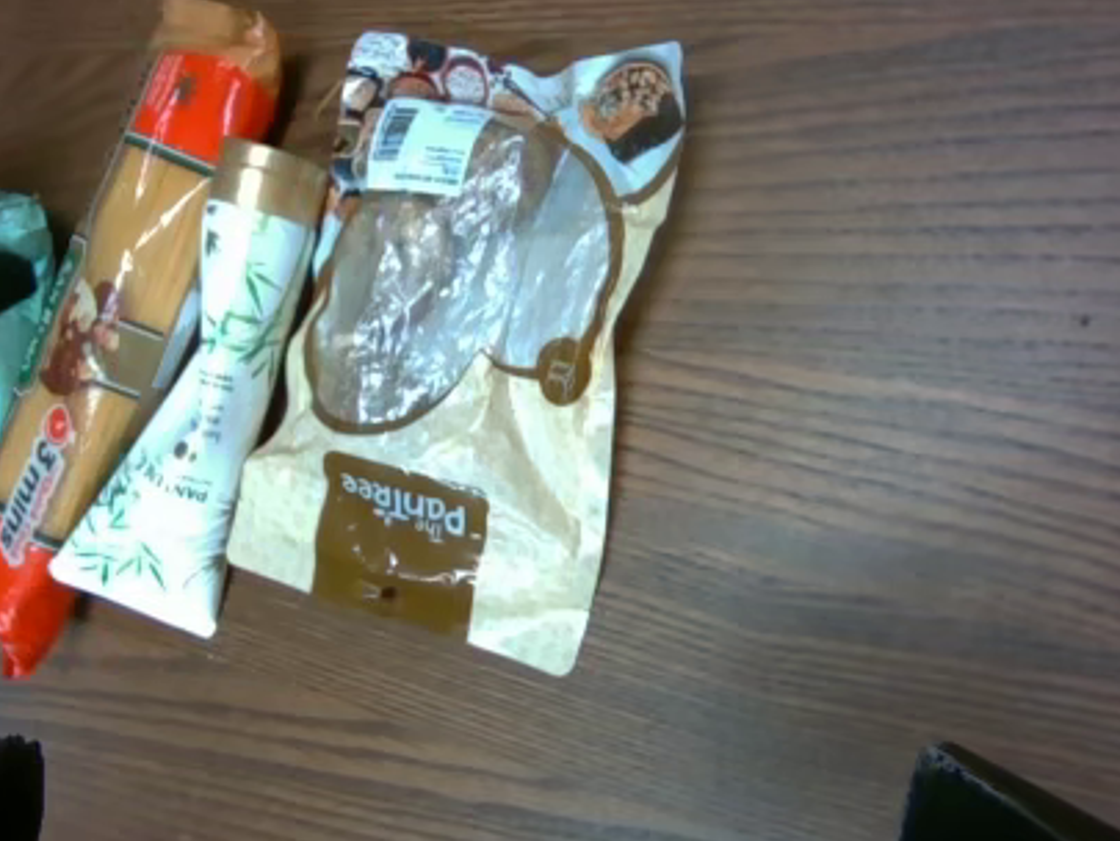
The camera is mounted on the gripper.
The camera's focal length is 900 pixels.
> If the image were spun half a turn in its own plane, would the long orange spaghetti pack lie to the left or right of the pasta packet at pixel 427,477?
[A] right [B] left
A
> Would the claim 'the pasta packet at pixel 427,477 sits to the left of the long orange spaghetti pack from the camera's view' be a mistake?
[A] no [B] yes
B
